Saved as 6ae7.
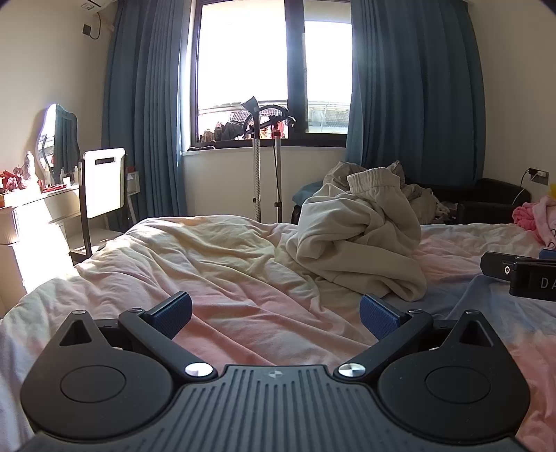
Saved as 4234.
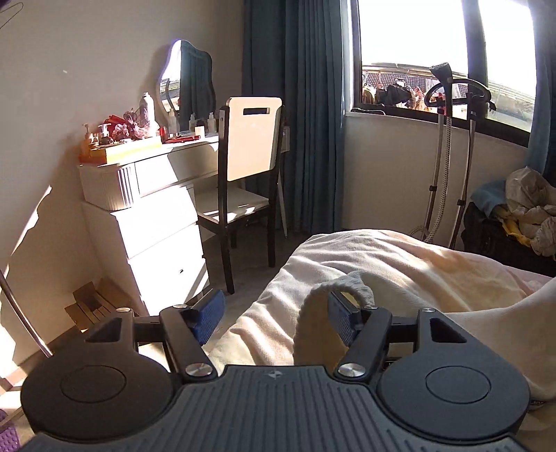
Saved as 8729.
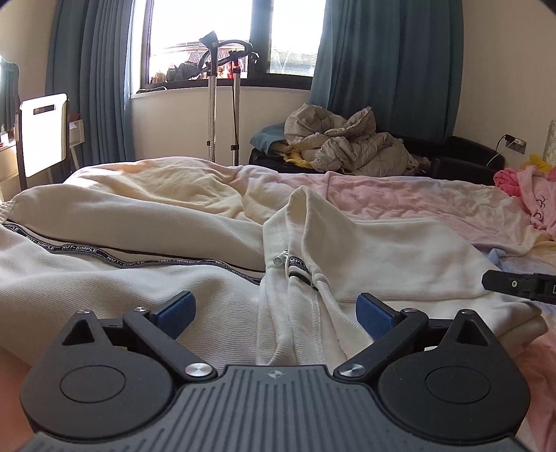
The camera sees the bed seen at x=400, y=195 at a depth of 534 mm.
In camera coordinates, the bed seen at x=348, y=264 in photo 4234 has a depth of 373 mm.
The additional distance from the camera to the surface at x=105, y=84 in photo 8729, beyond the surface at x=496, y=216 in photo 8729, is 676 mm.
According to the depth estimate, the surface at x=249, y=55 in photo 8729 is 1037 mm from the camera.
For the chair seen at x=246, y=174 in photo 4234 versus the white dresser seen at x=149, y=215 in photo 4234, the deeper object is the chair.
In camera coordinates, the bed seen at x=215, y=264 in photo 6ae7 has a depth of 478 mm.
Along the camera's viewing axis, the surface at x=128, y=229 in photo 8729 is 231 mm out.
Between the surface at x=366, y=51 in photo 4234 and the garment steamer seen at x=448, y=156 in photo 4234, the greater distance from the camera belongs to the surface at x=366, y=51 in photo 4234.
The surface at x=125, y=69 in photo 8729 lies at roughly 1181 mm from the camera.
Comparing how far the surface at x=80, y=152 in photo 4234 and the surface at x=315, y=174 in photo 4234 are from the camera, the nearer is the surface at x=80, y=152 in photo 4234.
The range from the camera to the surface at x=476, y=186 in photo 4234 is 1181 mm.
